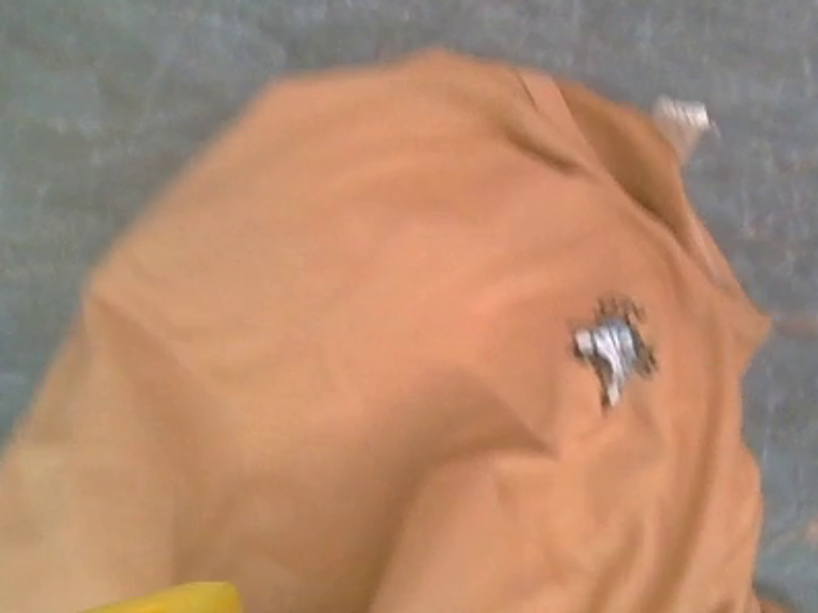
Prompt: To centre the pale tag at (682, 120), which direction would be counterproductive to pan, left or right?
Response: left

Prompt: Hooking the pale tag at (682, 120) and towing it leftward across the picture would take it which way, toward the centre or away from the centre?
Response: toward the centre

